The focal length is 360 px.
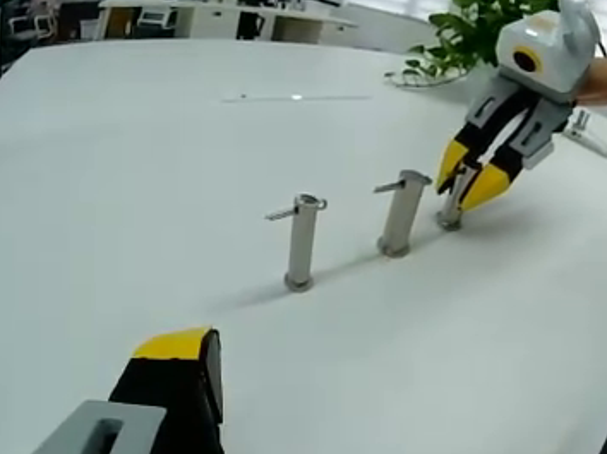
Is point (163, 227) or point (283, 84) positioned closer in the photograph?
point (163, 227)

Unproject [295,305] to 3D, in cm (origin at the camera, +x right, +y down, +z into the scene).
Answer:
(-0.6, 4.8, 22.2)

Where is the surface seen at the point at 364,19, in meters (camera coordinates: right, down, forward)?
(0.560, -2.295, 3.541)

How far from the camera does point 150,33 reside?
3.82 m

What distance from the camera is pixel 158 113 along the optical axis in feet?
1.46

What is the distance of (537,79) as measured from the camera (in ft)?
0.75

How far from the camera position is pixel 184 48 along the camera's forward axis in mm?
812

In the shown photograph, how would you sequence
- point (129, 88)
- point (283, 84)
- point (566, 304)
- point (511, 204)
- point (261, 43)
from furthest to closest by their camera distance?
point (261, 43) > point (283, 84) > point (129, 88) > point (511, 204) > point (566, 304)

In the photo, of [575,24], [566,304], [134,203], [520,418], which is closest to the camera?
[520,418]

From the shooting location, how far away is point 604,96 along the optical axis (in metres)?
0.23

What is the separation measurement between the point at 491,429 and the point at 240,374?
0.432ft

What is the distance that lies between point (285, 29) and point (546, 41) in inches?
155.29

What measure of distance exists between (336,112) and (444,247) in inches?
13.18

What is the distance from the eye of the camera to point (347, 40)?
10.350ft

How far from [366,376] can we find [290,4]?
409.7cm

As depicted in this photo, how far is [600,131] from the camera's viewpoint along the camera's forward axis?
90.0 cm

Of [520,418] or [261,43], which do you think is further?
[261,43]

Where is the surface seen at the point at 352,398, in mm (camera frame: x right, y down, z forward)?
(19, 88, 172)

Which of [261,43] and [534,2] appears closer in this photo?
[534,2]

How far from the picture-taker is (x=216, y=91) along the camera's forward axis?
0.55m

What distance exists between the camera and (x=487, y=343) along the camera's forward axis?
7.97 inches

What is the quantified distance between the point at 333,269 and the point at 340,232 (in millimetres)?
46

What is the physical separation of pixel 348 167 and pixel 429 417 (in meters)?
0.28
